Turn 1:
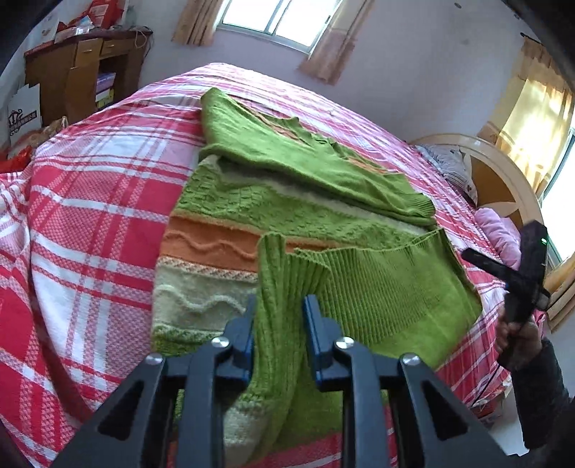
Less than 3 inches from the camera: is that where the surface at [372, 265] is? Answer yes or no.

No.

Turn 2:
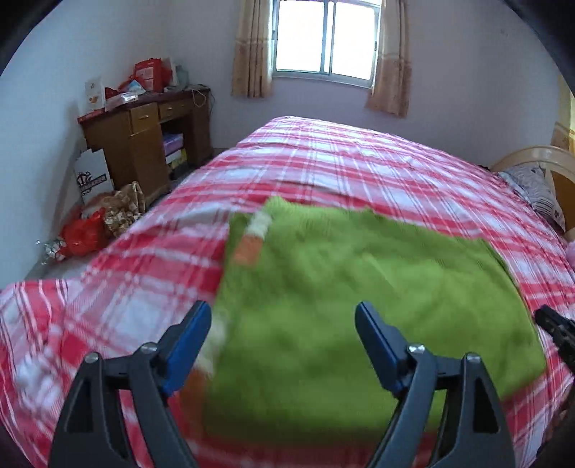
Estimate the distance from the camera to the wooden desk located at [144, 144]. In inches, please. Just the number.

43.2

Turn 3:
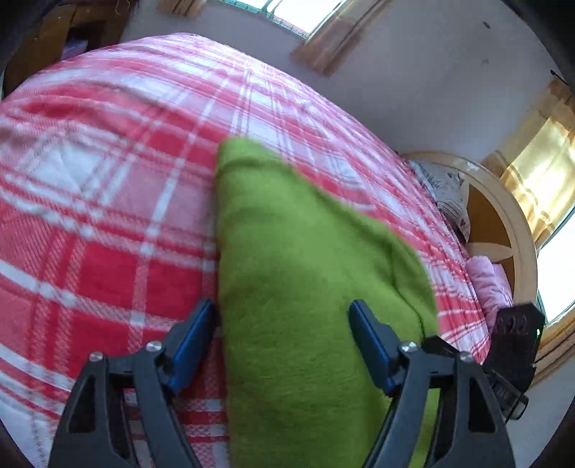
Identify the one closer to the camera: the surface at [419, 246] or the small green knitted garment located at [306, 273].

small green knitted garment located at [306, 273]

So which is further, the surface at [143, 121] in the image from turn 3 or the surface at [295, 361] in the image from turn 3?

surface at [143, 121] in the image from turn 3

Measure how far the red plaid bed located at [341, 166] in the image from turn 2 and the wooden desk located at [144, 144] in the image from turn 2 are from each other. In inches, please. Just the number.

50.4

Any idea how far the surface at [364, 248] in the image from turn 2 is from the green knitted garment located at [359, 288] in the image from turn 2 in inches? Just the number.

2.4

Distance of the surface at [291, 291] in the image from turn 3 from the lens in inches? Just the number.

3.8

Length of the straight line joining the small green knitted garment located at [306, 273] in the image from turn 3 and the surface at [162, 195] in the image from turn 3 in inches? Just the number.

3.7

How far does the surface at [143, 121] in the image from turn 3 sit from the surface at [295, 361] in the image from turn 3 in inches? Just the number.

7.9

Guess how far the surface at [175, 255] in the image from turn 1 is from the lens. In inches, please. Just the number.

4.4

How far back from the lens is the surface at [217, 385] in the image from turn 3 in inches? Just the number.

3.2

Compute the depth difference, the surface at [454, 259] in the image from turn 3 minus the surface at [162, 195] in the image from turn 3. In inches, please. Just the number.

17.5

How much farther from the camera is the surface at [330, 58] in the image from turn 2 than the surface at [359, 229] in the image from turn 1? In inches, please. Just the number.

46.5

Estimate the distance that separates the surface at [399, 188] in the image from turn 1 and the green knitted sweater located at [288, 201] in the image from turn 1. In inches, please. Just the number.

10.8

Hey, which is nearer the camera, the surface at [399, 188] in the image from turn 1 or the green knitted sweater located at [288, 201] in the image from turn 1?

green knitted sweater located at [288, 201] in the image from turn 1

